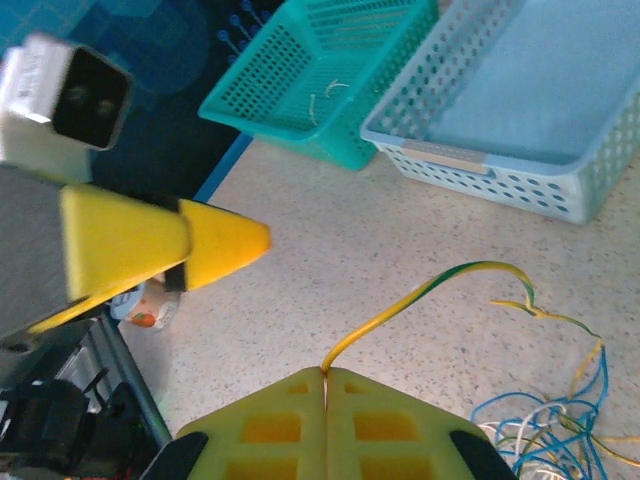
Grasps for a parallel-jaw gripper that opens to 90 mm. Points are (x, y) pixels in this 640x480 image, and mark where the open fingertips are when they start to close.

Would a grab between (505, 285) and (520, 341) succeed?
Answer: No

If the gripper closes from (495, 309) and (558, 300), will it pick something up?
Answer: Yes

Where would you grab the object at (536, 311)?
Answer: [[519, 325], [539, 281]]

